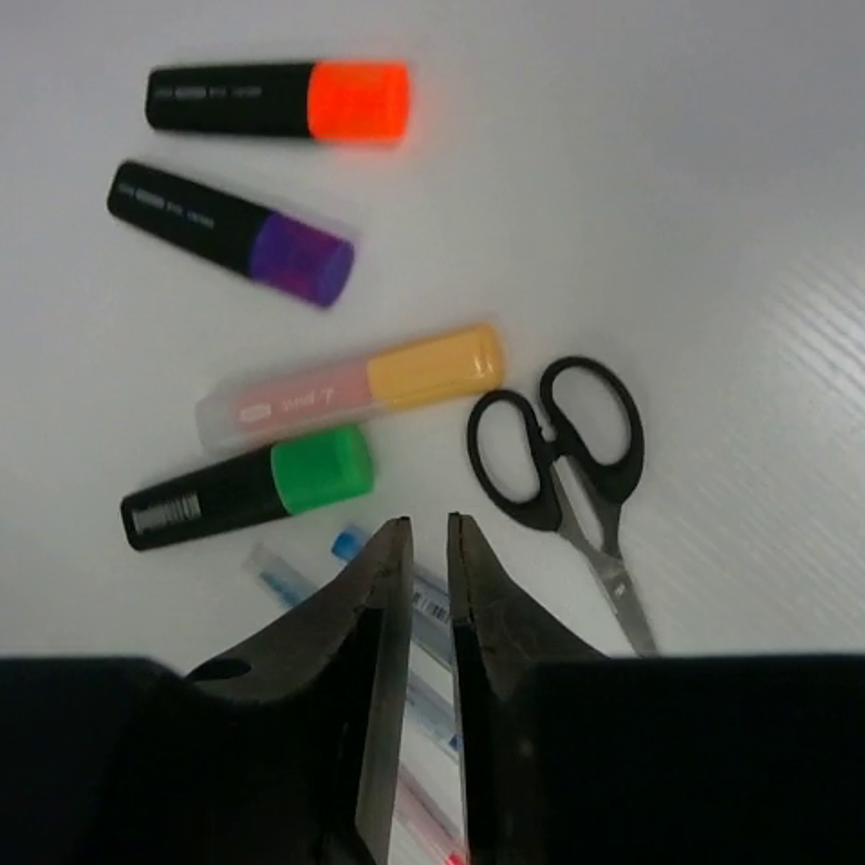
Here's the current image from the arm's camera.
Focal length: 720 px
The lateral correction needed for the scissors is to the right.
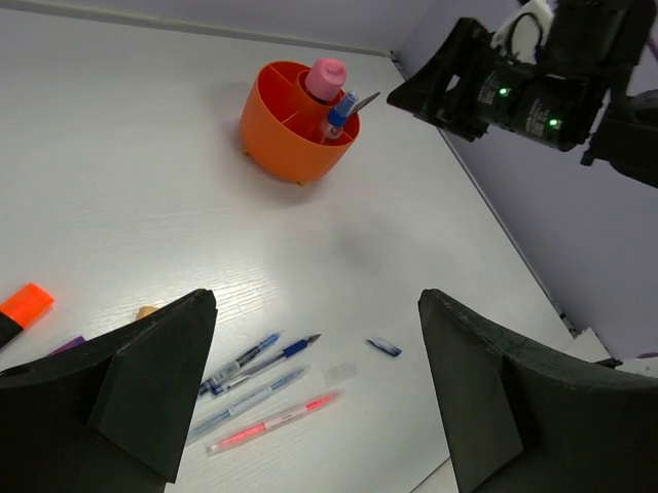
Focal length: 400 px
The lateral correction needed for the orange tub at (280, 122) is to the left.
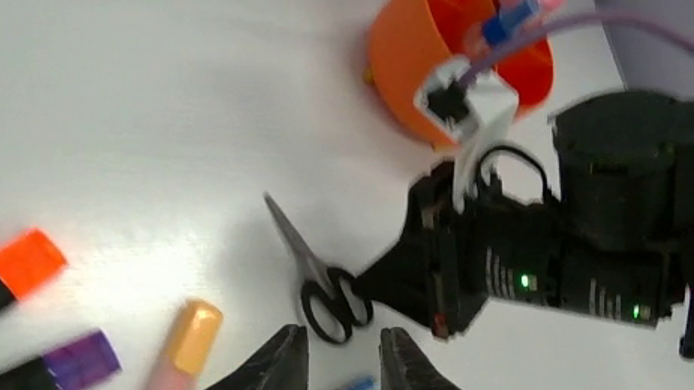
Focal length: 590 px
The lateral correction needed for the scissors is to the left.
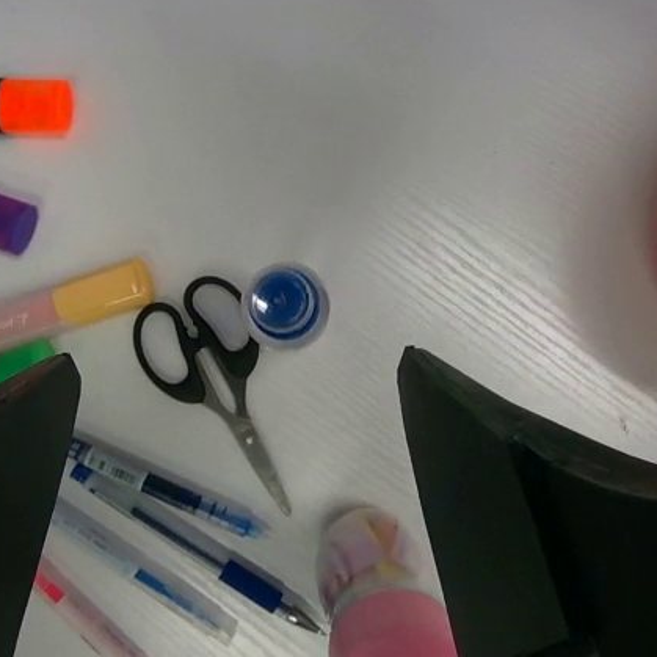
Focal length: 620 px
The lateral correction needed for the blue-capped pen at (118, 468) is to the left.
